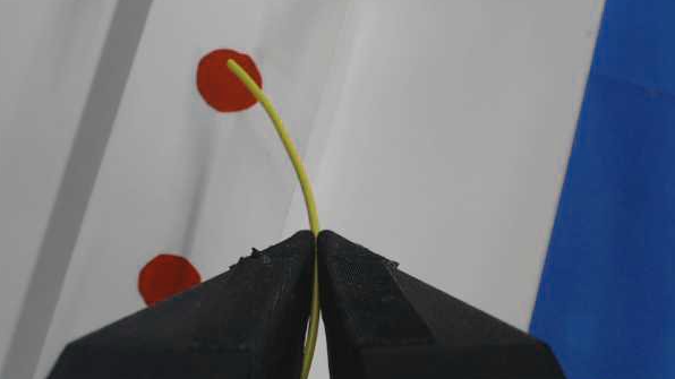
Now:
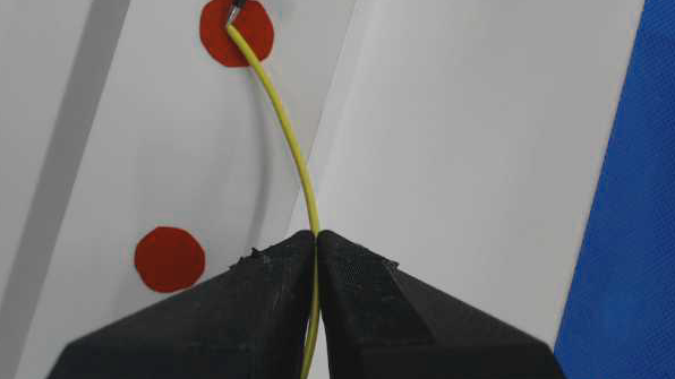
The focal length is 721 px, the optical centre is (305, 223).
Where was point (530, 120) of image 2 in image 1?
[496, 156]
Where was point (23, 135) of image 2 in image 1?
[36, 174]
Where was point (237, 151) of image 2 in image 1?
[230, 186]
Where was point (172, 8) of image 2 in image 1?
[172, 61]
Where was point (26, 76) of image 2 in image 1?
[40, 121]
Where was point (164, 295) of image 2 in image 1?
hidden
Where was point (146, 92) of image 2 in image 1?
[149, 135]
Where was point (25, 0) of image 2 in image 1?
[39, 54]
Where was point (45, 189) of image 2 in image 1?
[57, 223]
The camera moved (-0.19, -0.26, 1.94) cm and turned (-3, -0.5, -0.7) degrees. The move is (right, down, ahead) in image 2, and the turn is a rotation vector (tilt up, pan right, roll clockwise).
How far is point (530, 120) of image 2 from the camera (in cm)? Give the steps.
Match in image 1: (496, 156)
Lens distortion: small
With the camera's turn undone = (496, 156) rotated by (3, 0.5, 0.7) degrees = (505, 120)
Disparity in x = 505 - 530 = -25 px
Pixels from centre = 505 - 305 = 200 px
Depth = (focal length * move right - pixels from centre * move ahead) / disparity = (721 * (-0.19) - 200 * 1.94) / (-25) = (-136.99 - 388) / (-25) = -524.99 / (-25) = 21.0 cm
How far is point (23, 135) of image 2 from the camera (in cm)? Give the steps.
Match in image 1: (36, 174)
Lens distortion: small
With the camera's turn undone = (36, 174) rotated by (3, 0.5, 0.7) degrees = (43, 133)
Disparity in x = 43 - 23 = 20 px
Pixels from centre = 43 - 305 = -262 px
Depth = (focal length * move right - pixels from centre * move ahead) / disparity = (721 * (-0.19) - (-262) * 1.94) / 20 = (-136.99 - (-508.28)) / 20 = 371.29 / 20 = 18.6 cm
